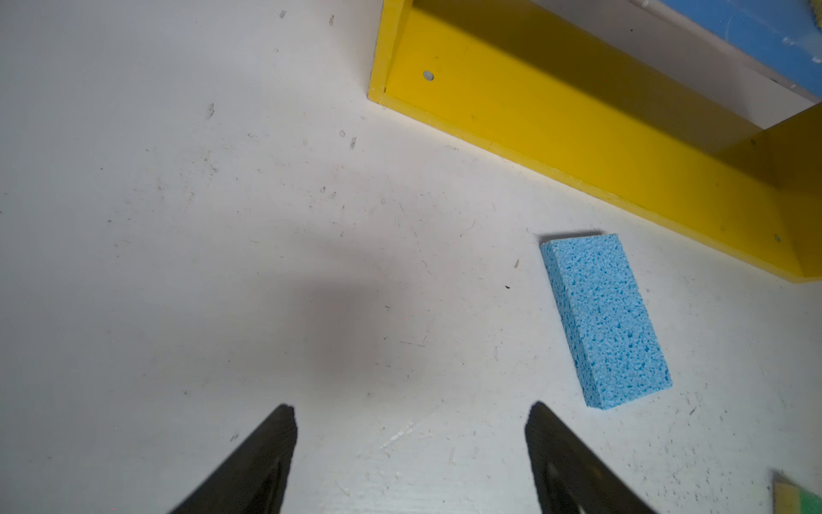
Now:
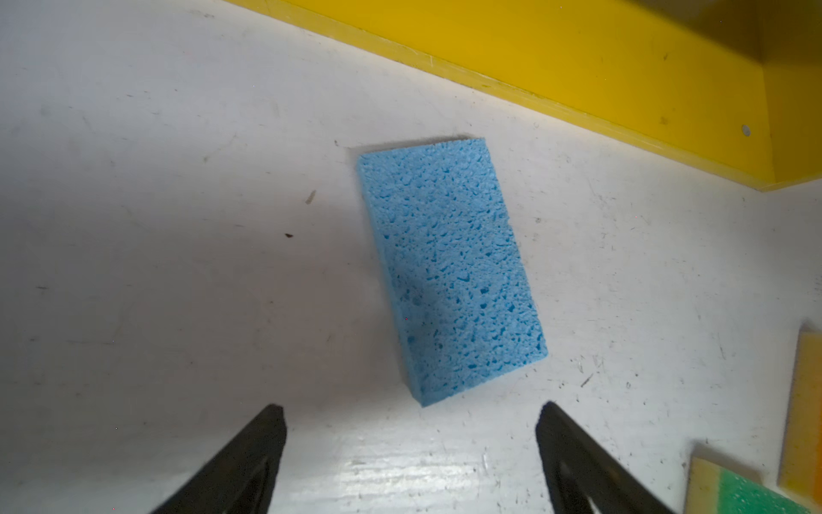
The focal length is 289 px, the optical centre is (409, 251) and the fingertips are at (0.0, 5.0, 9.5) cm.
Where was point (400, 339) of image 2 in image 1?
[578, 363]
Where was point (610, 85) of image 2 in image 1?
[685, 202]
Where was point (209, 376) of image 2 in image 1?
[473, 374]
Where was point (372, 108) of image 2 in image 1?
[545, 209]
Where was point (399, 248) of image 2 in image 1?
[579, 302]
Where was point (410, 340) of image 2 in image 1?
[592, 363]
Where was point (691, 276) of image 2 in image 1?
[752, 342]
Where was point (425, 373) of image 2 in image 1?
[603, 387]
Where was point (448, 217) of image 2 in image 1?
[603, 284]
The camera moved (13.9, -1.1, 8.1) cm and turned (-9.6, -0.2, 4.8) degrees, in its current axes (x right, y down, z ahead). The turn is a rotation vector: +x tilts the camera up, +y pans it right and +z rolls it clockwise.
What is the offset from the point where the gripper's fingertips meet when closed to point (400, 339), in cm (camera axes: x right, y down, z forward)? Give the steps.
In image 1: (578, 363)
Lens distortion: small
Corrected for the turn = (578, 363) rotated by (9.6, 0.2, -4.8) degrees = (578, 297)
Shift in x = 578 - 400 = 178 px
Pixels from centre = 578 - 409 = 169 px
Depth = (focal length × move right - pixels from centre × move ahead) / shift = (289 × 13.9 - 169 × 8.1) / 178 = (4017.1 - 1368.9) / 178 = 2648.2 / 178 = 14.9 cm
Right of the camera ≈ -0.4 cm
Down from the camera ≈ 4.3 cm
Offset = (right, down, depth) - fingertips = (-0.4, 4.3, 14.9) - (0.0, 5.0, 9.5) = (-0.4, -0.7, 5.4) cm
Between the fingers? no
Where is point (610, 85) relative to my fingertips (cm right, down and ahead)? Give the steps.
In image 1: (685, 202)
Lens distortion: small
Corrected for the turn = (685, 202) rotated by (9.6, 0.2, -4.8) degrees = (694, 125)
Shift in x = 694 - 610 = 84 px
Pixels from centre = 694 - 409 = 285 px
Depth = (focal length × move right - pixels from centre × move ahead) / shift = (289 × 13.9 - 285 × 8.1) / 84 = (4017.1 - 2308.5) / 84 = 1708.6 / 84 = 20.3 cm
Right of the camera ≈ 14.1 cm
Down from the camera ≈ -10.9 cm
Offset = (right, down, depth) - fingertips = (14.1, -10.9, 20.3) - (0.0, 5.0, 9.5) = (14.1, -15.9, 10.8) cm
Between the fingers? no
